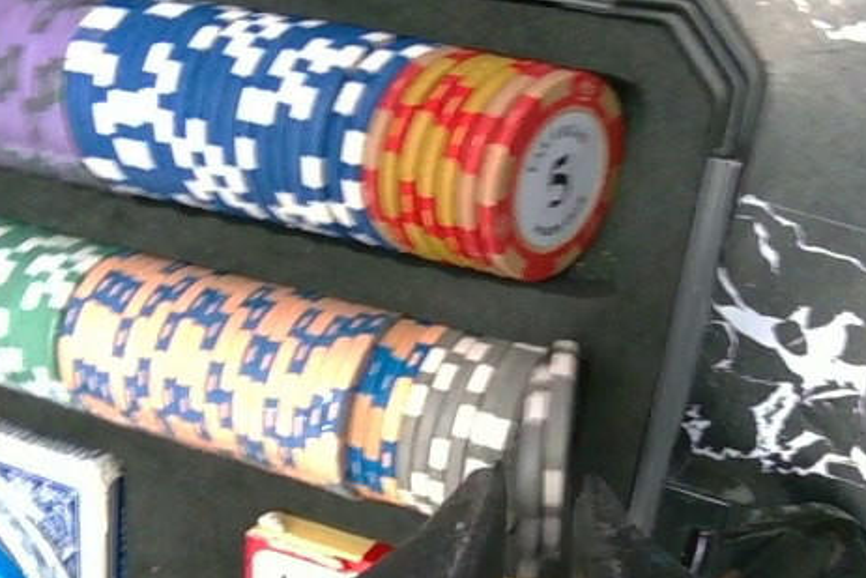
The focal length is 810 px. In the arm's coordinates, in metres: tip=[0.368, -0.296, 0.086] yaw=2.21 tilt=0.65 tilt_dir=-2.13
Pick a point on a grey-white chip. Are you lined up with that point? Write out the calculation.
Grey-white chip: at (550, 414)
Spot straight below the gripper: (533, 476)
Offset right in the image ≈ 0.002 m
Offset up in the image ≈ 0.011 m
Image right, in the arm's axes = (cos(yaw), sin(yaw)) = (cos(2.21), sin(2.21)) = (-0.597, 0.803)
Image up, in the arm's axes = (-sin(yaw), cos(yaw)) = (-0.803, -0.597)
Move = offset right × image right + offset up × image up = 0.002 × (-0.597, 0.803) + 0.011 × (-0.803, -0.597) = (-0.010, -0.005) m
Target = tip + move = (0.368, -0.296) + (-0.010, -0.005) = (0.358, -0.301) m
Distance to move = √((-0.010)² + (-0.005)²) = 0.011 m
Lined up (within 0.02 m)? 0.011 < 0.02, so yes
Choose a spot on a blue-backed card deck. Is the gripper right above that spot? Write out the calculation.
Blue-backed card deck: at (2, 466)
Spot straight below the gripper: (533, 476)
Offset right in the image ≈ -0.138 m
Offset up in the image ≈ -0.017 m
Image right, in the arm's axes = (cos(yaw), sin(yaw)) = (cos(2.21), sin(2.21)) = (-0.597, 0.803)
Image up, in the arm's axes = (-sin(yaw), cos(yaw)) = (-0.803, -0.597)
Move = offset right × image right + offset up × image up = -0.138 × (-0.597, 0.803) + (-0.017) × (-0.803, -0.597) = (0.096, -0.101) m
Target = tip + move = (0.368, -0.296) + (0.096, -0.101) = (0.464, -0.397) m
Distance to move = √(0.096² + (-0.101)²) = 0.139 m
Lined up (within 0.02 m)? 0.139 ≥ 0.02, so no
